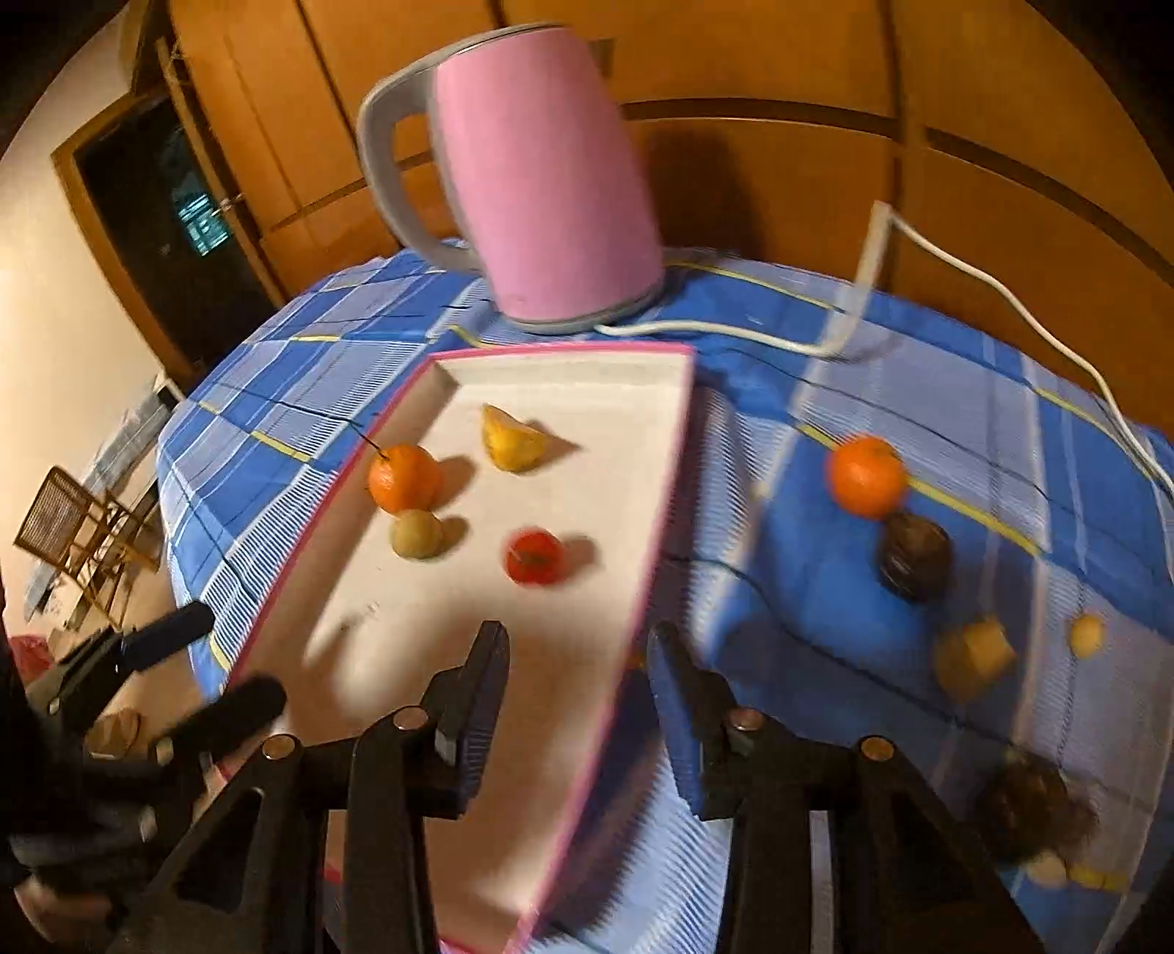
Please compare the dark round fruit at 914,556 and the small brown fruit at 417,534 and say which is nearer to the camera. the dark round fruit
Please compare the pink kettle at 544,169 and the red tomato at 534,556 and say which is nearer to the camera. the red tomato
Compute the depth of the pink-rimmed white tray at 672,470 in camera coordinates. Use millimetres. Close to 190 millimetres.
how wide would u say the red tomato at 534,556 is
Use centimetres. The red tomato at 534,556: about 2.6 centimetres.
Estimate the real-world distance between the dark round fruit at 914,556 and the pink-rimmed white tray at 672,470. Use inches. Around 4.5 inches.
